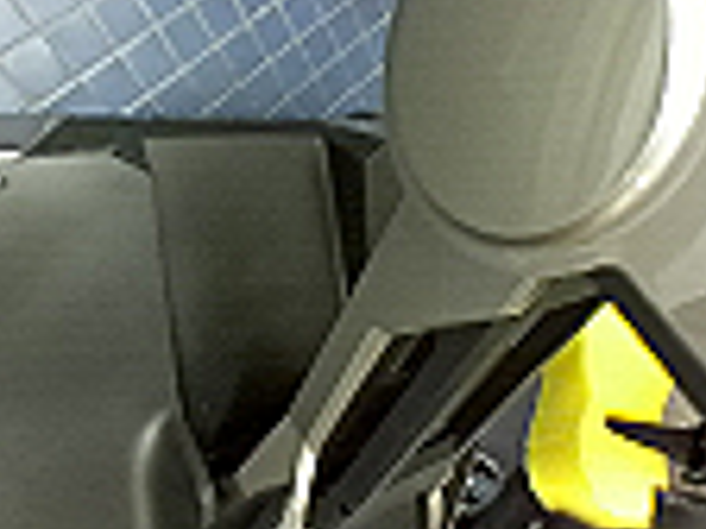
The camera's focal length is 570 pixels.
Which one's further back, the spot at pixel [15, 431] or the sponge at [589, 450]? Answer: The sponge at [589, 450], I'd say.
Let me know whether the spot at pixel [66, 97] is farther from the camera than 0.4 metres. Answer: yes
